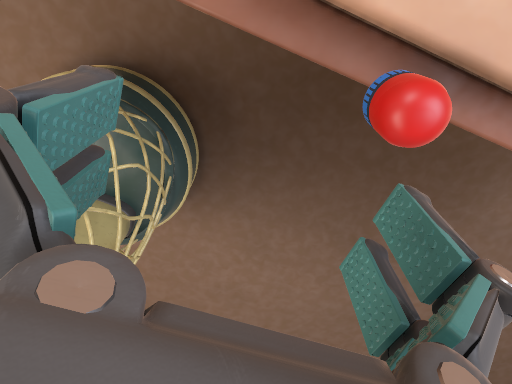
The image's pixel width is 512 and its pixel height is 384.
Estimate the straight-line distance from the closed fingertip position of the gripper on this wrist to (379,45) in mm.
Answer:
253

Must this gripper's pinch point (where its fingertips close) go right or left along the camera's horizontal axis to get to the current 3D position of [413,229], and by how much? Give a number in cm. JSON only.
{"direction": "right", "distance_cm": 5.9}

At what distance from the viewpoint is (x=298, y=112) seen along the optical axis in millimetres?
1051

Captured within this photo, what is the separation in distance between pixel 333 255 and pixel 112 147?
40.37 inches

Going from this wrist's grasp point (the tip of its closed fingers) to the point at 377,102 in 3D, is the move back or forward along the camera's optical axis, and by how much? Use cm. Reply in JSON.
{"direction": "forward", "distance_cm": 10.3}

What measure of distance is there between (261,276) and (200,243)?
0.328 metres

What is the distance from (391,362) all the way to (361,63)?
0.289 meters

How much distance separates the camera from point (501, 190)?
3.882 ft

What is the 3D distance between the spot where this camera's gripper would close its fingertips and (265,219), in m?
1.146

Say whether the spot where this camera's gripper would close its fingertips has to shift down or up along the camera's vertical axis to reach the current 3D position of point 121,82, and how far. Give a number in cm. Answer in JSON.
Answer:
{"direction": "up", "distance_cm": 3.6}

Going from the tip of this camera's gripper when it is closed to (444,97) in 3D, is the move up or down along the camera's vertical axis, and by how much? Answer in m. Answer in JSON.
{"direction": "up", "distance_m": 0.063}

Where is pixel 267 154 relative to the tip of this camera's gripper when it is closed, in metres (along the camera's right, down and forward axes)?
(0.045, -0.136, 0.999)

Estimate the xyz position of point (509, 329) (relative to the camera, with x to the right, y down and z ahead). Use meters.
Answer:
(1.301, 0.706, 1.574)

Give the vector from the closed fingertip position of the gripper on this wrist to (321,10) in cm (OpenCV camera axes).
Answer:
(6.4, -16.7, 15.6)

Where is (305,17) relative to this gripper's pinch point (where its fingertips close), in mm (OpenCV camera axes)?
(49, -162, 159)

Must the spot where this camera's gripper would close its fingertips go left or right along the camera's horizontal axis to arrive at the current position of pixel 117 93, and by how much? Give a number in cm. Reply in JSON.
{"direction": "left", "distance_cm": 4.5}

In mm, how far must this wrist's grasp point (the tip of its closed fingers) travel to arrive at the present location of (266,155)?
1011

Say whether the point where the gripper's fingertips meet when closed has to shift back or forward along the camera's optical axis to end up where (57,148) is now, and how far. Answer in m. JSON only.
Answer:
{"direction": "back", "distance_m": 0.049}

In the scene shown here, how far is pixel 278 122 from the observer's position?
1.069 metres

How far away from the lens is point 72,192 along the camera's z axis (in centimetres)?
10.0
